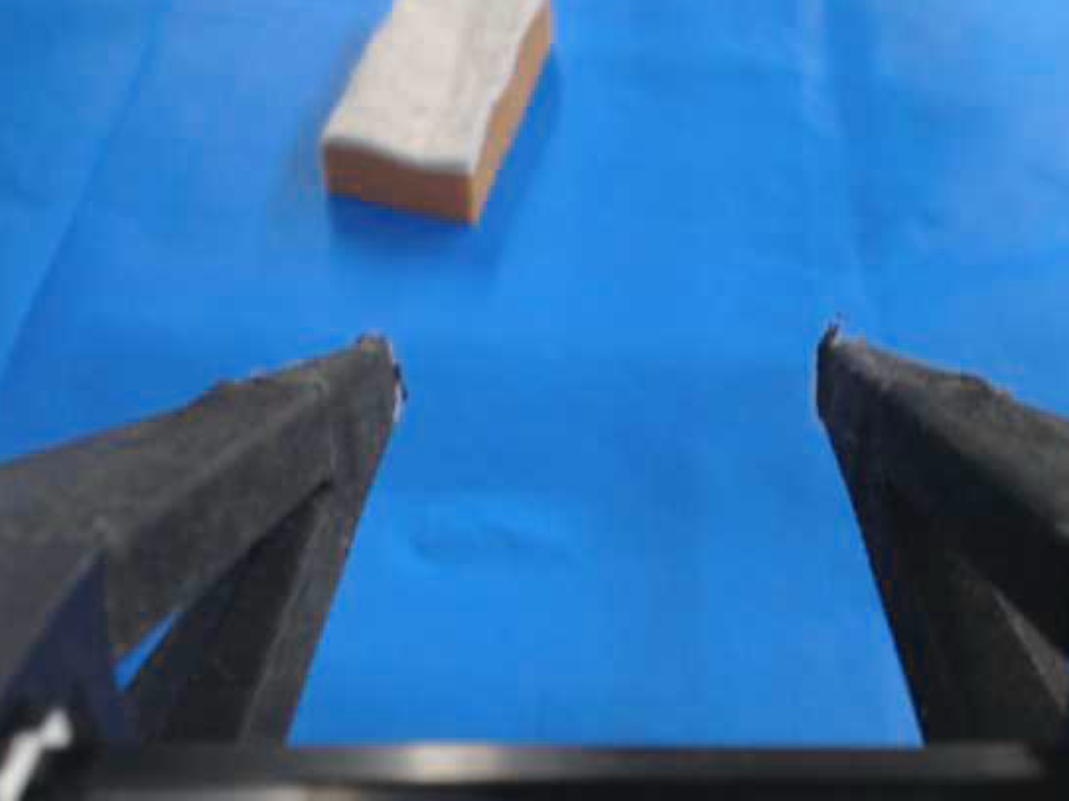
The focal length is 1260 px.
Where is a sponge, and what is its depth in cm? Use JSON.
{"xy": [419, 135], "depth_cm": 42.7}
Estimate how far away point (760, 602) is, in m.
0.351
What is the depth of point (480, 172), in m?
0.431
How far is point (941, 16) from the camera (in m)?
0.536
